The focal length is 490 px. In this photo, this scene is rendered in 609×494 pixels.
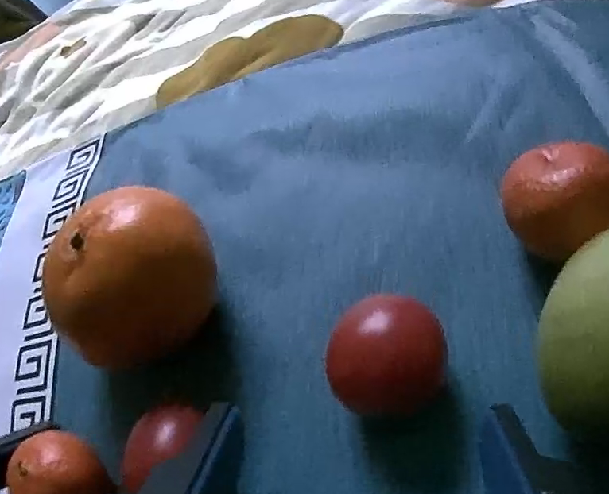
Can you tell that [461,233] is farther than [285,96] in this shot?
No

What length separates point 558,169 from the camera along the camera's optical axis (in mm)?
117

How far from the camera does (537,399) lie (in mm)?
114

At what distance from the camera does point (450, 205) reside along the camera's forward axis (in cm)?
15.7

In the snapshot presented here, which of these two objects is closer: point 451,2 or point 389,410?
point 389,410

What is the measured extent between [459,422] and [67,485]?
0.376ft

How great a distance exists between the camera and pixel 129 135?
24.7 centimetres

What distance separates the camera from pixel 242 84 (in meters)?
0.237

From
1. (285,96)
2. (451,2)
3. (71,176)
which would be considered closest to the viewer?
(285,96)

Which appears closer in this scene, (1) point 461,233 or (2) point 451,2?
(1) point 461,233

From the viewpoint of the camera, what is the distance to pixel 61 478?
0.119 m

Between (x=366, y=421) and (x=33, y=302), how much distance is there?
164 millimetres

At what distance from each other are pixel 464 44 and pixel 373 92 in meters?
0.051

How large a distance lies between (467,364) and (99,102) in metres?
0.716

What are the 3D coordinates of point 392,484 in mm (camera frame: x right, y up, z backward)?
(22, -62, -115)

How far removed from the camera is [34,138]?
71.4cm

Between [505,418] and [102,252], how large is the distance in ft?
0.371

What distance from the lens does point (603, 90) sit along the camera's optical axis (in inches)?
6.44

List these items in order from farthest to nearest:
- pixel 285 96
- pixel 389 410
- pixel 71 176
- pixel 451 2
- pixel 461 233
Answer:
1. pixel 451 2
2. pixel 71 176
3. pixel 285 96
4. pixel 461 233
5. pixel 389 410

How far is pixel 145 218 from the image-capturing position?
137 mm

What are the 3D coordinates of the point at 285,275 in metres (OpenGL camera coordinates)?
(-0.007, -0.010, -0.163)

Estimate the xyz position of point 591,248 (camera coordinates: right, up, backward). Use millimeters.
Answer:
(63, 1, -94)

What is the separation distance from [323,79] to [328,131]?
0.038 meters
